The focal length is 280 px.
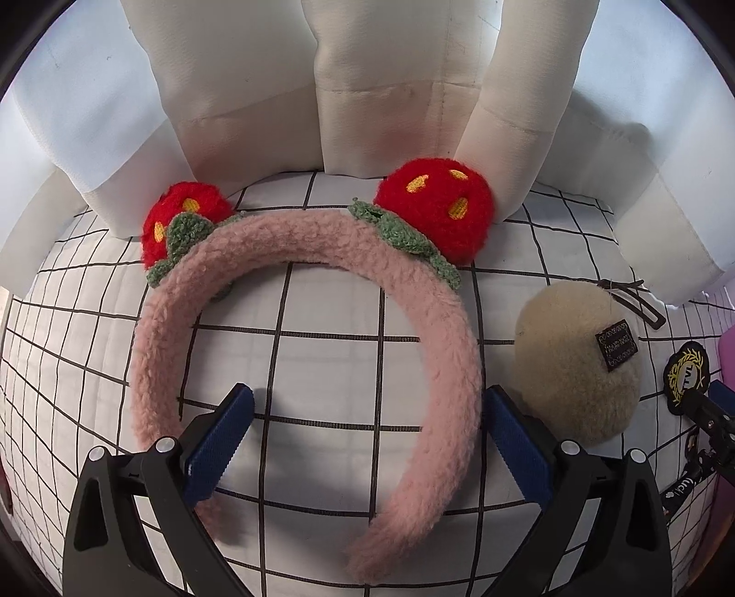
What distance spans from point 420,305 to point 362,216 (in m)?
0.042

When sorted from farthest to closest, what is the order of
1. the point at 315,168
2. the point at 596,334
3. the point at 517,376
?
the point at 315,168, the point at 517,376, the point at 596,334

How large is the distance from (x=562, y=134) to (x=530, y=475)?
19.6 centimetres

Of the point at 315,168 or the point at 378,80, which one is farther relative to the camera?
the point at 315,168

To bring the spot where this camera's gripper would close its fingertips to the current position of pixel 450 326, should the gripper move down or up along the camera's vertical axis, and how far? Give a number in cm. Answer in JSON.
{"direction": "up", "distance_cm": 2.7}

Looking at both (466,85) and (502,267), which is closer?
(466,85)

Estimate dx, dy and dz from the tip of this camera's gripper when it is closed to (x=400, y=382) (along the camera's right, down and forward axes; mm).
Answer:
(15, -3, -16)

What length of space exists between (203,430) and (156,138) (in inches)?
6.09

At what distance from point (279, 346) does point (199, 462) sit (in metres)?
0.067

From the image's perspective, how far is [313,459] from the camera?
3.99 inches

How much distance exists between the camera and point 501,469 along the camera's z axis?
3.83 inches

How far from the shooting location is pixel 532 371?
0.095m

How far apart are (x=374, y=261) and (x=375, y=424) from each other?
66mm

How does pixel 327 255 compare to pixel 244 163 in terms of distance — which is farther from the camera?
pixel 244 163

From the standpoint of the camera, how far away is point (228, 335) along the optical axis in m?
0.123

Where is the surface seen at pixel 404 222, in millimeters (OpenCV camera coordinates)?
(14, -31, 101)

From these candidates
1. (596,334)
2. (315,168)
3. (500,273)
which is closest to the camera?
(596,334)

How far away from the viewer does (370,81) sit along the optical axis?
0.100m

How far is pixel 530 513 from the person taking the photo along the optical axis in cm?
8.6

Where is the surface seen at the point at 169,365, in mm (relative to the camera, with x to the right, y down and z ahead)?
(-89, 27, 102)

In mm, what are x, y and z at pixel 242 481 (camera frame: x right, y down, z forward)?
(-53, 76, 96)

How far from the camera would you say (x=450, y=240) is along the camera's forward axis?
0.110 metres

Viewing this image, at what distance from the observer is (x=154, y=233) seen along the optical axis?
0.373 ft

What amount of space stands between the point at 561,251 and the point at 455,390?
0.405 feet

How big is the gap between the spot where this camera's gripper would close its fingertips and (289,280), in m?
0.061

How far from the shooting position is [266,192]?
16.2cm

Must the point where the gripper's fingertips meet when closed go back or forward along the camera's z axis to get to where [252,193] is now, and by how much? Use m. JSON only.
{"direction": "forward", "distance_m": 0.032}
